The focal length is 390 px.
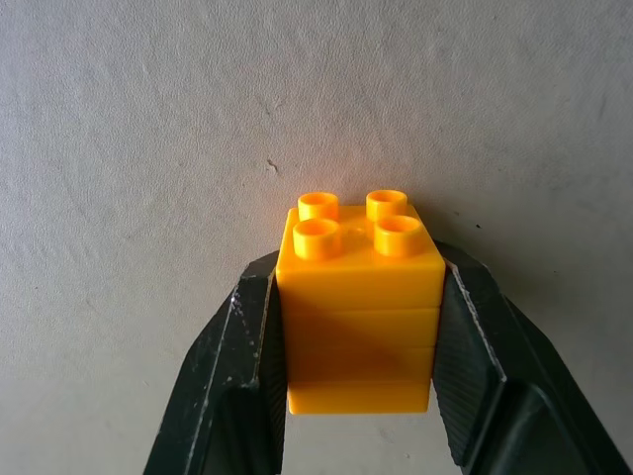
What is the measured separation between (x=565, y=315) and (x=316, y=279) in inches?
2.83

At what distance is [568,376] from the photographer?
0.061 m

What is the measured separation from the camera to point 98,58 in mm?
89

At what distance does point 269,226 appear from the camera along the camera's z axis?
101 millimetres

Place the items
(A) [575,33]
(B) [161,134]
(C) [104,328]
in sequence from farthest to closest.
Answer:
(C) [104,328]
(B) [161,134]
(A) [575,33]

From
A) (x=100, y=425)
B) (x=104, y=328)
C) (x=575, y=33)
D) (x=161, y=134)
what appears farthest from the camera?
(x=100, y=425)

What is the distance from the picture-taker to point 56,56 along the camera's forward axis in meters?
0.091

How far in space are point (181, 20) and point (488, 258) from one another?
0.293 ft

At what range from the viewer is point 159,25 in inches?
3.32

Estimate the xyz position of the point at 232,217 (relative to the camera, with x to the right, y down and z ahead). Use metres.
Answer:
(-0.022, -0.006, 0.102)

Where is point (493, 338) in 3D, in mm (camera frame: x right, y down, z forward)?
(28, 16, 62)

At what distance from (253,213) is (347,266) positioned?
0.036 m

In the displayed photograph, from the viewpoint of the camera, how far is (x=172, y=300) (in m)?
0.119

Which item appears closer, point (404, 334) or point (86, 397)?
point (404, 334)

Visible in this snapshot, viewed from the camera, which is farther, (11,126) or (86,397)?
(86,397)

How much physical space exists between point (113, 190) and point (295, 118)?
0.054m

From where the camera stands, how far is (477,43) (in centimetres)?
7.8

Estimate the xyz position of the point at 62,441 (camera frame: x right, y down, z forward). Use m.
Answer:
(-0.110, 0.088, 0.166)

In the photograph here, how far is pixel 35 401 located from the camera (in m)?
0.156

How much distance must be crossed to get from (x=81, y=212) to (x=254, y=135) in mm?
57

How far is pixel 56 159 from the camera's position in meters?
0.103

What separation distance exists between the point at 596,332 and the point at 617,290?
14 millimetres
